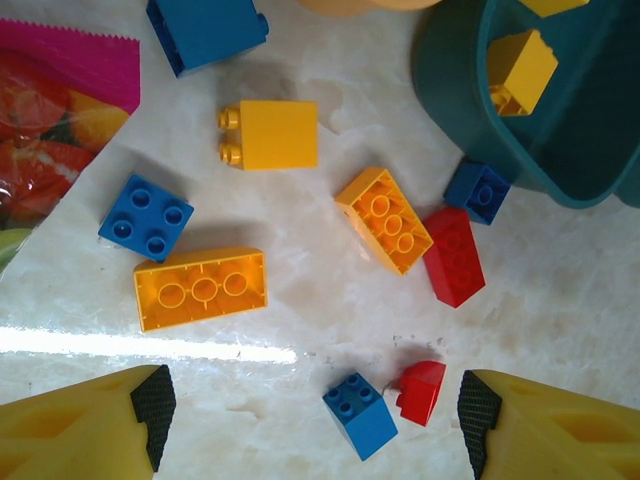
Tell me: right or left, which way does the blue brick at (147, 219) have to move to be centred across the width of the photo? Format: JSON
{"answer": "right"}
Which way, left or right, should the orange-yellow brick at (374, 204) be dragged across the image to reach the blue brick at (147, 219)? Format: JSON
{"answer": "left"}
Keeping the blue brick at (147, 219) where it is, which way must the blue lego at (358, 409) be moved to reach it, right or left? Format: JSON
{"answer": "left"}
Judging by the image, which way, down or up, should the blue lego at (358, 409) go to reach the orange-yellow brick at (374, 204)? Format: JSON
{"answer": "up"}
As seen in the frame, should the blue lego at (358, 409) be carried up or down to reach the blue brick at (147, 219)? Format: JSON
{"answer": "up"}
